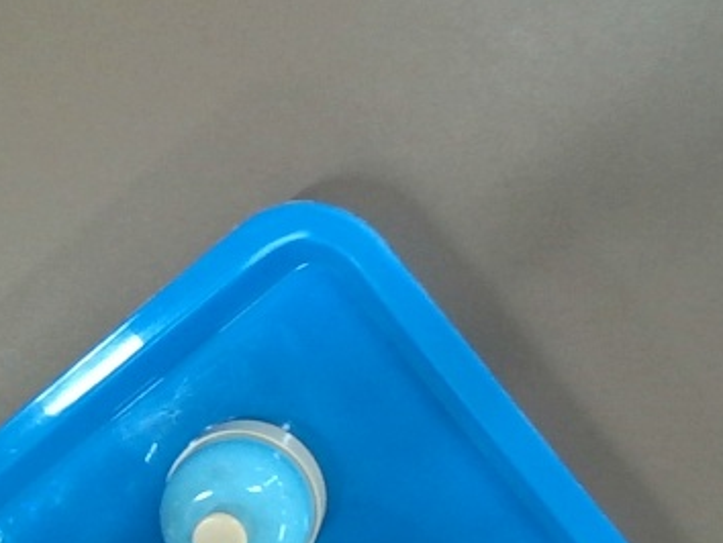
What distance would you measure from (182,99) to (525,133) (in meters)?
0.134

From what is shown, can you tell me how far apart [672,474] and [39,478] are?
260 millimetres

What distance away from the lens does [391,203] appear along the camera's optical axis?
30.9cm

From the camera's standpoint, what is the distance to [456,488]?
0.318 m

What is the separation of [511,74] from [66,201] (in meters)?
0.183

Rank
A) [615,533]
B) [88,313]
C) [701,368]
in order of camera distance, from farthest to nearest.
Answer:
[88,313] > [701,368] > [615,533]

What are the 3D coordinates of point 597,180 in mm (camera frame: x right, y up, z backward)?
(90, 35, -301)

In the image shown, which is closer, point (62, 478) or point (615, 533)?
point (615, 533)

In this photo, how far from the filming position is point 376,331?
1.028 ft

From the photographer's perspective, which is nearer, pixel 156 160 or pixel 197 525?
pixel 197 525

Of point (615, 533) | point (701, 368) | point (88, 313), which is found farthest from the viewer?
point (88, 313)

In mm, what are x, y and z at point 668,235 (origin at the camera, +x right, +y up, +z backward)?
(118, 14, -300)

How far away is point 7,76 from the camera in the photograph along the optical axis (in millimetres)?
318

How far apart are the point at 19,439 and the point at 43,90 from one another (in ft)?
0.447

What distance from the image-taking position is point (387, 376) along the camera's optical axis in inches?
12.42

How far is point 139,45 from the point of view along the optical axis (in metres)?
0.312

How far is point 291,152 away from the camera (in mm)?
311

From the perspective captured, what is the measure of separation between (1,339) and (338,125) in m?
0.166

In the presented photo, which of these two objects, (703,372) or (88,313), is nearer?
(703,372)

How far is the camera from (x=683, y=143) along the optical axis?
0.296 meters

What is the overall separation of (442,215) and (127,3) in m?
0.147

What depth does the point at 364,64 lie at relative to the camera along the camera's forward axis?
30.4cm

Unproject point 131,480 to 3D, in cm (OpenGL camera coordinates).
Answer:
(-9.6, -8.8, -33.1)
